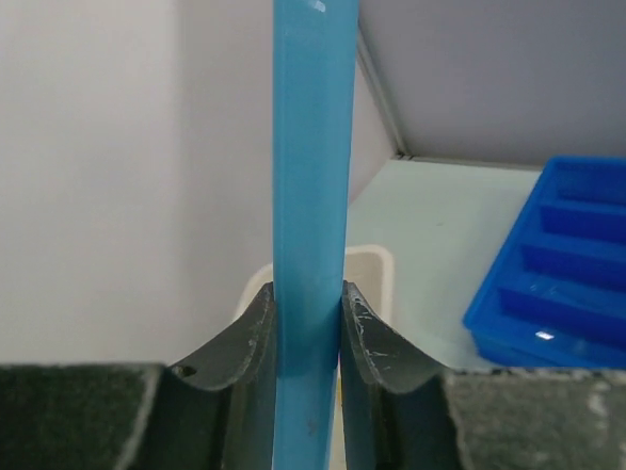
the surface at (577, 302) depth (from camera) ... 22.3 in.
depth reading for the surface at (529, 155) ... 33.4 in.
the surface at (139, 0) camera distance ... 24.2 in.
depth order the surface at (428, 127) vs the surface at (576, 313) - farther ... The surface at (428, 127).
